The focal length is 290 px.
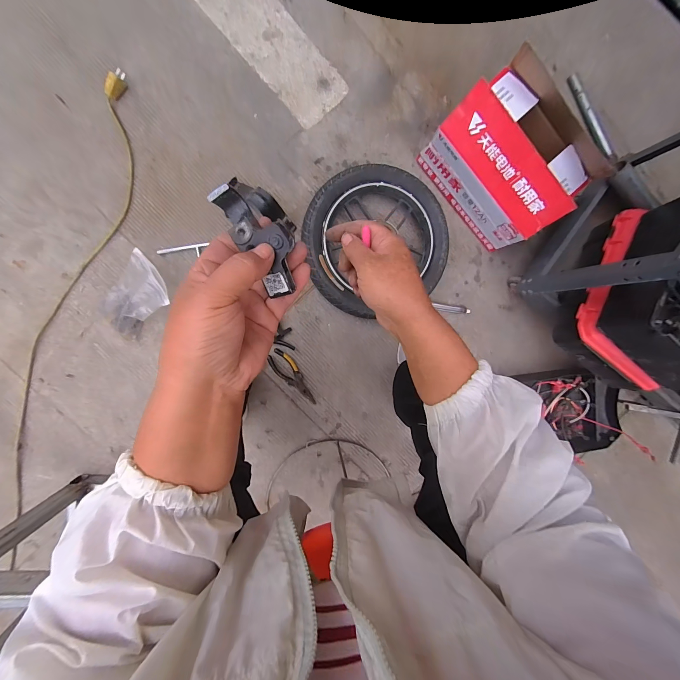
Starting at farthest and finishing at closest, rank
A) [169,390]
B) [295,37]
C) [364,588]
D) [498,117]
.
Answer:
[295,37], [498,117], [364,588], [169,390]

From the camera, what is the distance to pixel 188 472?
20.0cm

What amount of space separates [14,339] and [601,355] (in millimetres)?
1358

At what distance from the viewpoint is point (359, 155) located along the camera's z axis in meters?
0.747

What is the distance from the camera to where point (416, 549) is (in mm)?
241

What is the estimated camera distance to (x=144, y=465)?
19.3 centimetres

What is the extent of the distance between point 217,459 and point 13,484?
94.2 centimetres

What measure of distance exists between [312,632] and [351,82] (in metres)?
1.003

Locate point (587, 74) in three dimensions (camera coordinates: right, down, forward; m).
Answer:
(0.666, -0.713, 0.780)

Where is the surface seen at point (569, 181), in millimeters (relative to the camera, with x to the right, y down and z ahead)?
(524, -362, 663)

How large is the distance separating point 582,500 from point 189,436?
29.9cm

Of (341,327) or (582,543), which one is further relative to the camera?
(341,327)

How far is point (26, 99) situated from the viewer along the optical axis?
0.658m

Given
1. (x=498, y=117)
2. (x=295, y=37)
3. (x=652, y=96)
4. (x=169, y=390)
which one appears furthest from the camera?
(x=652, y=96)

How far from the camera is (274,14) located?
0.700m

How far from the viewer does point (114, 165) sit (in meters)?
0.687

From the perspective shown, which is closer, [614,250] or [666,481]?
[614,250]

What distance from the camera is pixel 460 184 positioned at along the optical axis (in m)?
0.705

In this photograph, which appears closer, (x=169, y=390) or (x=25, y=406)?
(x=169, y=390)

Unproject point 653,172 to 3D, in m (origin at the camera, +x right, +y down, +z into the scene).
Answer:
(0.938, -0.503, 0.870)

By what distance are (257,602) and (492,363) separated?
817 mm

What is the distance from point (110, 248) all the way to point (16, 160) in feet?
0.898

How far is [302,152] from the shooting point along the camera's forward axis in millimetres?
734
